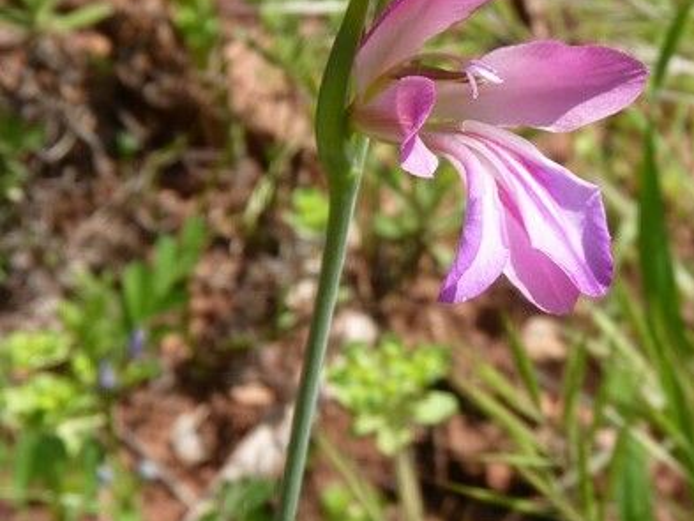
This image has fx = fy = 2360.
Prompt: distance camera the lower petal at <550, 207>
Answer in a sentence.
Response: As far as I can tell, the lower petal at <550, 207> is 234 millimetres from the camera.

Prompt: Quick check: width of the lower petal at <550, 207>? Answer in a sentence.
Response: The estimated width of the lower petal at <550, 207> is 8 millimetres.

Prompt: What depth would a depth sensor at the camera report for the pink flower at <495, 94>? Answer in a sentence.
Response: The pink flower at <495, 94> is at a depth of 241 millimetres.

